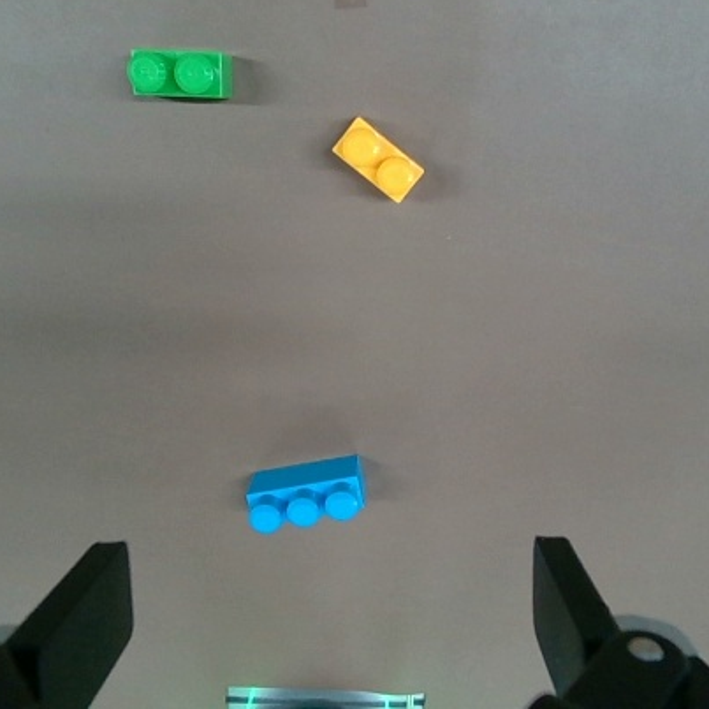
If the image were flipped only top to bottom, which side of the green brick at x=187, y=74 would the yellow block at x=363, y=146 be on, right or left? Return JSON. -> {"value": "right"}
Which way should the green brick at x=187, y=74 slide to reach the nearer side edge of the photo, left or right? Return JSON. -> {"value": "left"}
